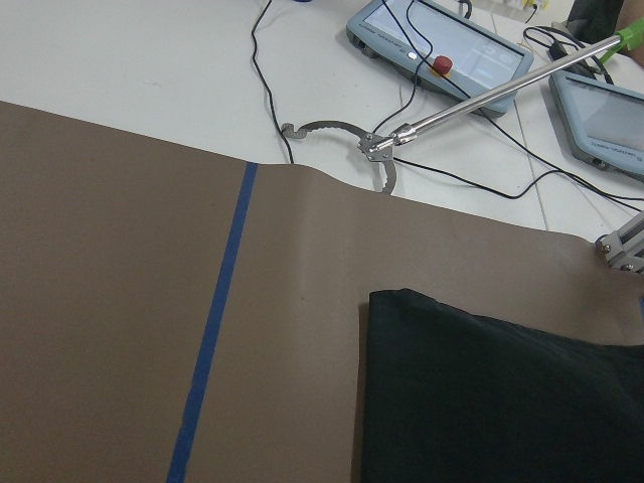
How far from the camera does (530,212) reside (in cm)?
65.8

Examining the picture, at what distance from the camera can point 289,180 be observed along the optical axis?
16.99 inches

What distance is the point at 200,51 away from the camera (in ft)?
2.194

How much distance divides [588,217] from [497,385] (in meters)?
0.440

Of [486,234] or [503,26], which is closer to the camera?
[486,234]

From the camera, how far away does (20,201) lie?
0.354 m

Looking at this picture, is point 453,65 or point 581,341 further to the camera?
point 453,65

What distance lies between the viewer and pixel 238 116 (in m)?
0.617

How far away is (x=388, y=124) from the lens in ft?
2.239

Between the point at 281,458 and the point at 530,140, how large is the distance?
655 millimetres

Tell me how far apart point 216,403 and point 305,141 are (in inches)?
15.71

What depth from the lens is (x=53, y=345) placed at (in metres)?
0.303

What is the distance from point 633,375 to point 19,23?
2.621 ft

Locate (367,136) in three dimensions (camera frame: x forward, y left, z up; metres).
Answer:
(0.620, -0.060, 0.143)

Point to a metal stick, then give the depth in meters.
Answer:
[483,96], 0.696 meters

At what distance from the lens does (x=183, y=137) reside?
57.3 centimetres

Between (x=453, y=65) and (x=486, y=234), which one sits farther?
(x=453, y=65)

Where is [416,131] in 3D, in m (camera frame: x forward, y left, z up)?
(0.640, -0.128, 0.154)
